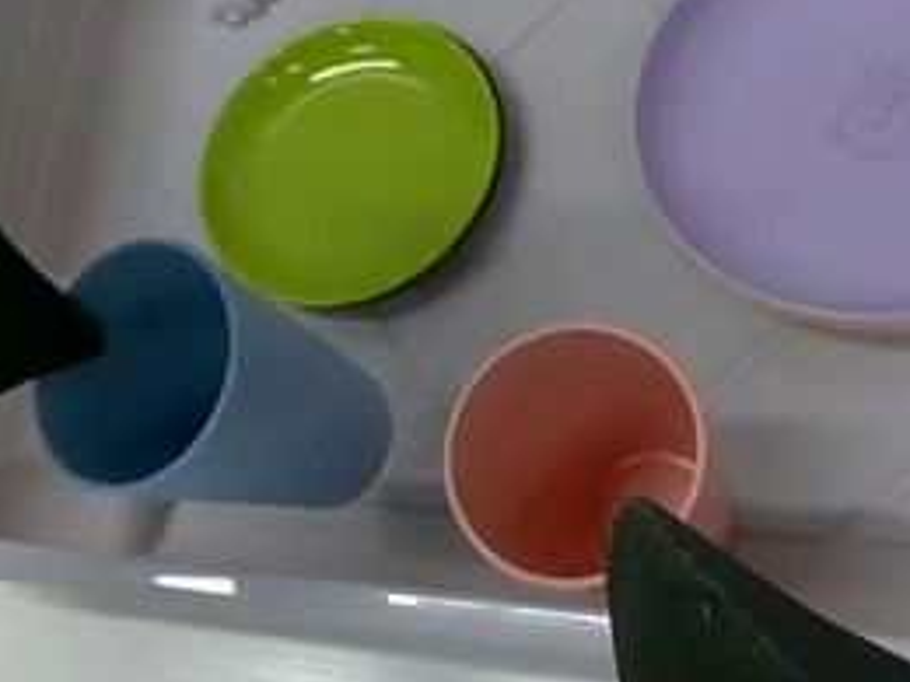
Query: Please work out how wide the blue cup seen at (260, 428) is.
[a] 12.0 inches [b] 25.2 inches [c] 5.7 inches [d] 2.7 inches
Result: d
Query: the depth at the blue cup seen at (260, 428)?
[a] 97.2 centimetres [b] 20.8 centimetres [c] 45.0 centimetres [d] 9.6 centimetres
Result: c
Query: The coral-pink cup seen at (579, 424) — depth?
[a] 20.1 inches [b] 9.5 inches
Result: a
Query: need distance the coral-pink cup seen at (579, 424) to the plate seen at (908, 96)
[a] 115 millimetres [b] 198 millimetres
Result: b
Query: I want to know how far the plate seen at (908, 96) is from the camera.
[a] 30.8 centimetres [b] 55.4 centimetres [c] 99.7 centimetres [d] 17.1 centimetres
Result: b
